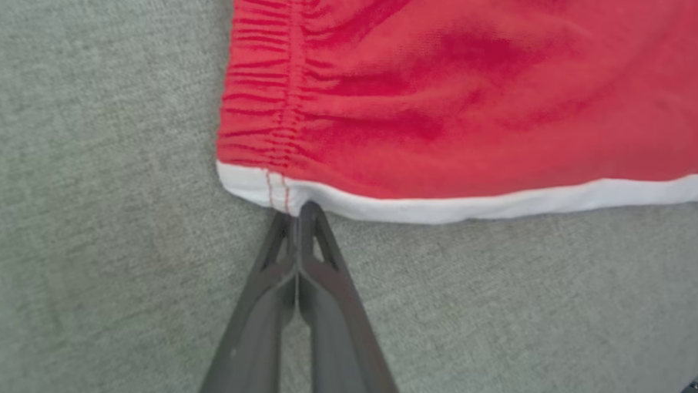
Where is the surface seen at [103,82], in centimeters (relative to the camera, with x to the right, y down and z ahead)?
(-6.0, -2.8, 8.5)

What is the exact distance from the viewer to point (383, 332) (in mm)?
110

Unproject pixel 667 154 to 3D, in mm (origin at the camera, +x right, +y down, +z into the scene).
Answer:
(114, -15, 150)

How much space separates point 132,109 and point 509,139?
0.110m

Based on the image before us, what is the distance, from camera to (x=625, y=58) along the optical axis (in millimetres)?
146

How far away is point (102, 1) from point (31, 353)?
0.087 metres

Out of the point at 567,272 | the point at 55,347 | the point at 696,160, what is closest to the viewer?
the point at 55,347

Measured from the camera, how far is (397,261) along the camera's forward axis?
0.374 ft

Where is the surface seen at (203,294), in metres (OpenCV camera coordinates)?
(-0.034, 0.023, 0.087)

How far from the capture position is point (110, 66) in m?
0.086

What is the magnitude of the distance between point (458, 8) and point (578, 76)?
5.1 cm

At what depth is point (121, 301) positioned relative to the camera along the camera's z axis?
0.262 feet

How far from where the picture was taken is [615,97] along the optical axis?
144 millimetres

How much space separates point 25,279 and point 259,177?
0.056m

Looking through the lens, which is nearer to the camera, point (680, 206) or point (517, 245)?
point (517, 245)

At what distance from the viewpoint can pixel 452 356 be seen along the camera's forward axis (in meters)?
0.116

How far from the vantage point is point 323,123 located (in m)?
0.102

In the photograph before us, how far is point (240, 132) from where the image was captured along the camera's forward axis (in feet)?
0.308

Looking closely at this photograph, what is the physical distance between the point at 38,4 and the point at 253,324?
0.097 meters

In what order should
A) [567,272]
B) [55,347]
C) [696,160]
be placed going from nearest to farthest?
[55,347] → [567,272] → [696,160]

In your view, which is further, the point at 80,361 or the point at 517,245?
the point at 517,245

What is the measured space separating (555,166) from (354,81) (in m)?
0.070
